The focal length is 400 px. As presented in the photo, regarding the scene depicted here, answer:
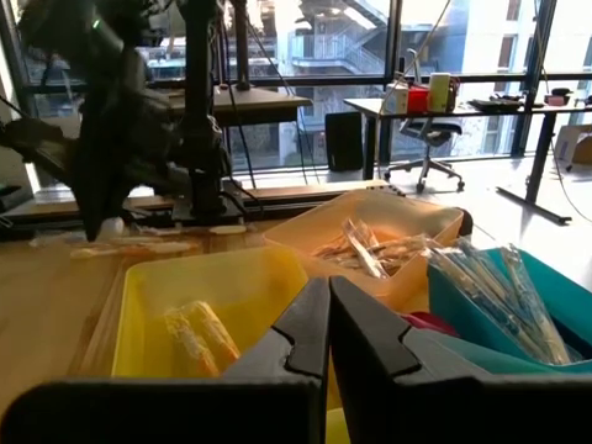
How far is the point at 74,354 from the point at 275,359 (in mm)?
428

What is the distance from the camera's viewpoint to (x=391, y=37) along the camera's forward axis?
3.47 meters

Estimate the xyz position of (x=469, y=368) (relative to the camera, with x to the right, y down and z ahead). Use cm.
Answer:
(2.6, 2.2, 6.0)

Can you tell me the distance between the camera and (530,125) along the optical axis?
3.86 metres

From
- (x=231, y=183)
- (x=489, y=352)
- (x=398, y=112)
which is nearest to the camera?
(x=489, y=352)

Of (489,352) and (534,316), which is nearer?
(489,352)

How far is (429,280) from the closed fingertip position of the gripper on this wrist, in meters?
0.36

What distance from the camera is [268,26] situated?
3.31 meters

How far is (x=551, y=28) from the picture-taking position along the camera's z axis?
3.73m

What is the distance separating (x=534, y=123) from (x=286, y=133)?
242.8 cm

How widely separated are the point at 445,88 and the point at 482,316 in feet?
7.43

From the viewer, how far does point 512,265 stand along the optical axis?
0.43m

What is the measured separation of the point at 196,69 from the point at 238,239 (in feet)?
0.91

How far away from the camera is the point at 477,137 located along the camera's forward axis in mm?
3861

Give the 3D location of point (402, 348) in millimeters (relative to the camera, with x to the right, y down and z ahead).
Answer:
(18, 21, 66)

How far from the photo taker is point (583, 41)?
12.672 ft

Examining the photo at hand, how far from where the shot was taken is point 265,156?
3651 millimetres

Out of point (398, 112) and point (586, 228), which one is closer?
point (398, 112)

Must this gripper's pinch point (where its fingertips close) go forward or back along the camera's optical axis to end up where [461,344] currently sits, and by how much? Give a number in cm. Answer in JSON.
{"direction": "forward", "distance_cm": 21.8}

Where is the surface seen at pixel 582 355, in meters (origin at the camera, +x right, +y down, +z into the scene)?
(0.284, 0.133, 0.392)

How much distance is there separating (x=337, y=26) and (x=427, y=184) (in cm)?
157.2

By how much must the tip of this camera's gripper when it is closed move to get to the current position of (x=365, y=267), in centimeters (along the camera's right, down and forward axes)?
(7.9, 3.9, 40.5)

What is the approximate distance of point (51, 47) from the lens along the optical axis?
34.8 cm

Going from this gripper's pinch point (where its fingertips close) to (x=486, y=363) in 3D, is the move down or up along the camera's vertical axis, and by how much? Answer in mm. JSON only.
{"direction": "down", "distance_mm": 94}

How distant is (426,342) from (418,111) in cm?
245.3

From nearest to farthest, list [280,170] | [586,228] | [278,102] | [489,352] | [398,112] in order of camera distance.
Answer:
[489,352] → [278,102] → [398,112] → [586,228] → [280,170]

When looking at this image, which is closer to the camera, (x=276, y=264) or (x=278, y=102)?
(x=276, y=264)
